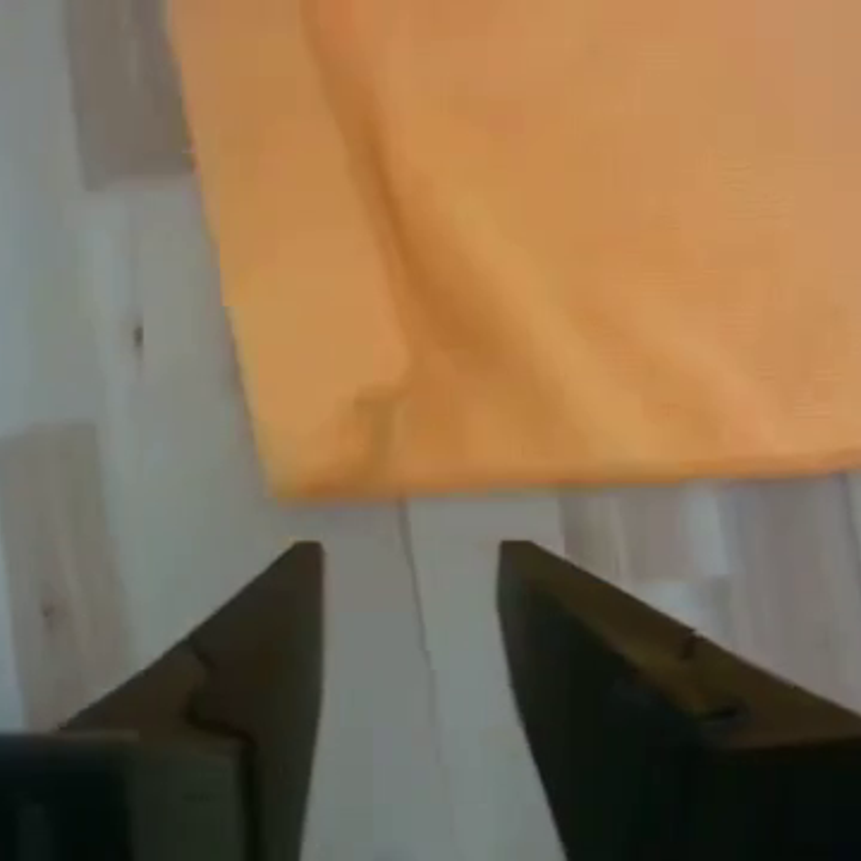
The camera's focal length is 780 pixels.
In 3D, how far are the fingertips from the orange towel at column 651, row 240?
15.8 centimeters, roughly.

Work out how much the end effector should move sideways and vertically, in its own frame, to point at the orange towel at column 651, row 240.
It's 8.0 centimeters to the right and 3.0 centimeters up.

